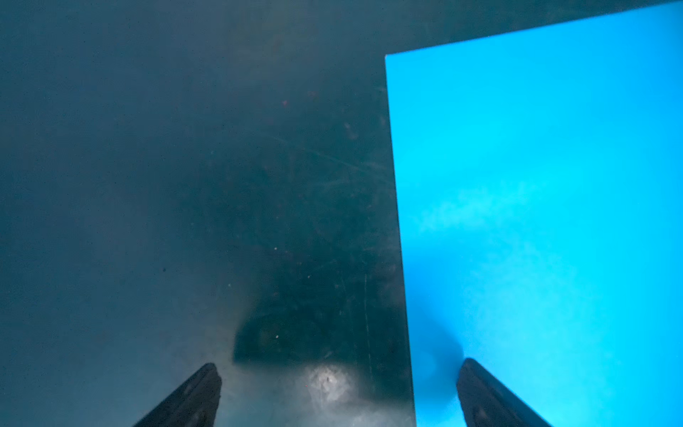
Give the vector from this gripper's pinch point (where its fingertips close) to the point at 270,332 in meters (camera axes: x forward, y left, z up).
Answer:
(0.006, 0.027, 0.008)

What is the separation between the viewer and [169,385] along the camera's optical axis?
0.11m

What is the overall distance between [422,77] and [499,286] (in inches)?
3.03

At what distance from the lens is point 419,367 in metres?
0.10

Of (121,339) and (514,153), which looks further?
(121,339)

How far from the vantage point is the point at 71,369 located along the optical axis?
111 mm

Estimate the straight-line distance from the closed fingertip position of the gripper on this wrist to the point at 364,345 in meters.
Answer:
0.01

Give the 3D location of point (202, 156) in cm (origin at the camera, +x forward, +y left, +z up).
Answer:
(9.4, 5.3, 2.5)

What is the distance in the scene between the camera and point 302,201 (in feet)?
0.30

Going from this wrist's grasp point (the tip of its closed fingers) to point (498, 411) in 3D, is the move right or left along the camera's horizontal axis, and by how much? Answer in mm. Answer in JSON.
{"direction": "right", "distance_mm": 47}

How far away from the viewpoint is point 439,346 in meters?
0.09

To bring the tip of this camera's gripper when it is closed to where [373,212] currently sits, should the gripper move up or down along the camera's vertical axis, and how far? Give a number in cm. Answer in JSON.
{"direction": "up", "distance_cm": 5.5}

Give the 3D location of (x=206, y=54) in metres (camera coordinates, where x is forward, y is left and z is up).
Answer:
(0.089, 0.049, 0.059)

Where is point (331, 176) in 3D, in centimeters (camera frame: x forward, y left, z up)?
(9.0, 0.2, 1.6)

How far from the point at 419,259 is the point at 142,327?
12.1 centimetres

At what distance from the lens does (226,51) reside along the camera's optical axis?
3.47 inches

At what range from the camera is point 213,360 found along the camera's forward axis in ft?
0.34

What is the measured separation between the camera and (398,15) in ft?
0.27

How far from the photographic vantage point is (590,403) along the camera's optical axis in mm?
92

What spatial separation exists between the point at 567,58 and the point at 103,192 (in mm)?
179

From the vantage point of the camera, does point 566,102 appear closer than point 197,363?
Yes

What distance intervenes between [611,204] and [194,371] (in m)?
0.17

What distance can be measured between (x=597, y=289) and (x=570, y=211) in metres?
0.03

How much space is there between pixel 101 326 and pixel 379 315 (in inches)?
4.85
